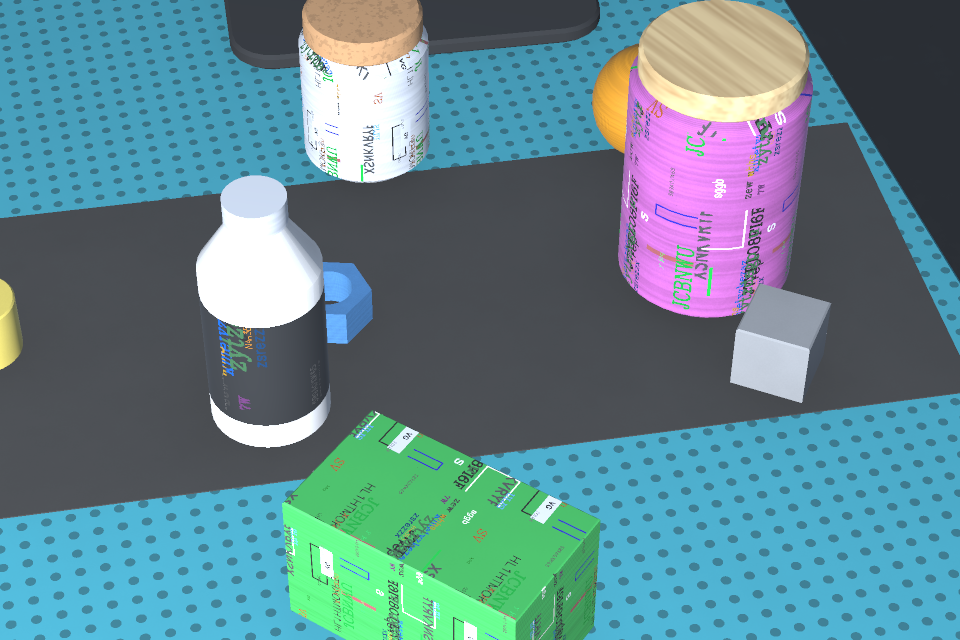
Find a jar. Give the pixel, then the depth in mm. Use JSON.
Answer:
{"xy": [364, 87], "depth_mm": 1181}

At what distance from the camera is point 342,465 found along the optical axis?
982 mm

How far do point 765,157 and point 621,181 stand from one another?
0.540ft

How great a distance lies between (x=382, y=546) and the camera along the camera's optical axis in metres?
0.949

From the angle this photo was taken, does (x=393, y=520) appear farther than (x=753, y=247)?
No

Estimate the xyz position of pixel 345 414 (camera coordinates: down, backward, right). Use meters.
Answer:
(0.046, -1.106, -0.066)

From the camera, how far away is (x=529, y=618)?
36.71 inches

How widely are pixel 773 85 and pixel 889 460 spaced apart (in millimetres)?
189

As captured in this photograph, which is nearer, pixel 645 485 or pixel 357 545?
pixel 357 545

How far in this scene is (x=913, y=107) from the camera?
8.990 ft

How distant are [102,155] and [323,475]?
1.134ft

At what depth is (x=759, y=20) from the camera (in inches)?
43.43

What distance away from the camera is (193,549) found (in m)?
1.043

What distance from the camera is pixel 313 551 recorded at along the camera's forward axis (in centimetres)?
97.6

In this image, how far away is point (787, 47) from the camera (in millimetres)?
1087

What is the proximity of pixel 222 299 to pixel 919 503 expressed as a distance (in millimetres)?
341

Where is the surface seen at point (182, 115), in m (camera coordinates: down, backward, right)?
(-0.116, -1.277, -0.168)

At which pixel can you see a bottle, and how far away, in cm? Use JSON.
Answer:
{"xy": [263, 319], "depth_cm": 103.1}

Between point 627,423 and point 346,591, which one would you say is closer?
point 346,591
